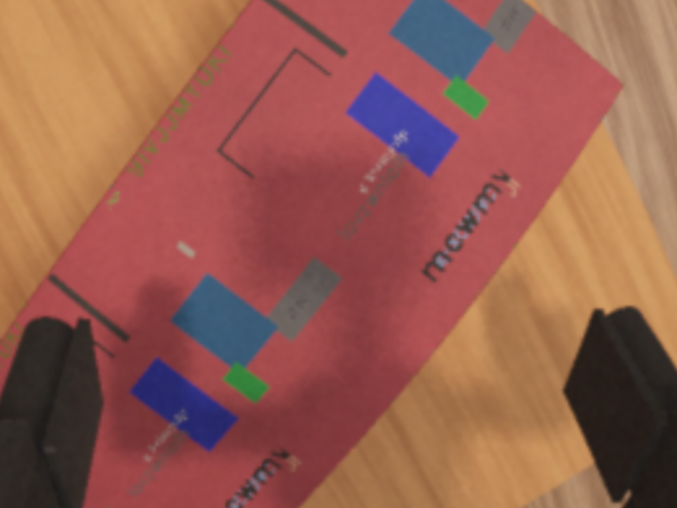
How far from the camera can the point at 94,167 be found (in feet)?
0.741

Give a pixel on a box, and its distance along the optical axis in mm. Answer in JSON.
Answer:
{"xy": [304, 231], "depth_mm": 210}

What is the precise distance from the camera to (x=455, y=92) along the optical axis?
0.207 meters

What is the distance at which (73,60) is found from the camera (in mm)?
221

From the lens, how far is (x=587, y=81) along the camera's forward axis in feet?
0.685
